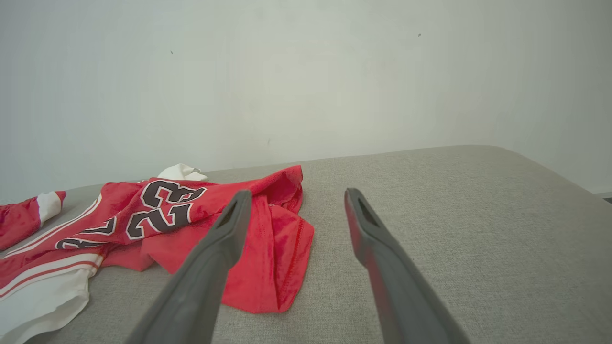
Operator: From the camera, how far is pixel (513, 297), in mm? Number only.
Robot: 181
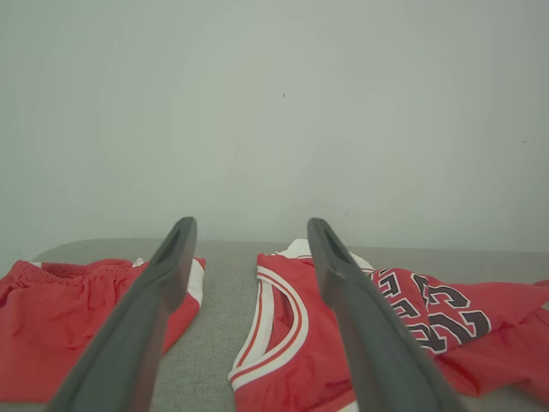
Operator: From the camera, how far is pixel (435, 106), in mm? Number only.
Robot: 628
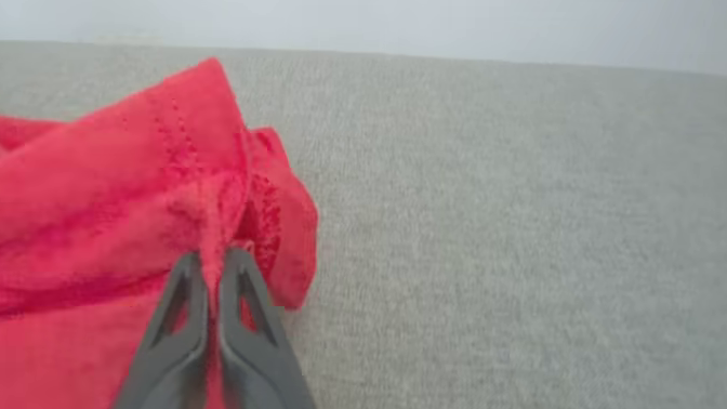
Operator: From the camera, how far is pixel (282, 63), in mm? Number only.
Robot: 333
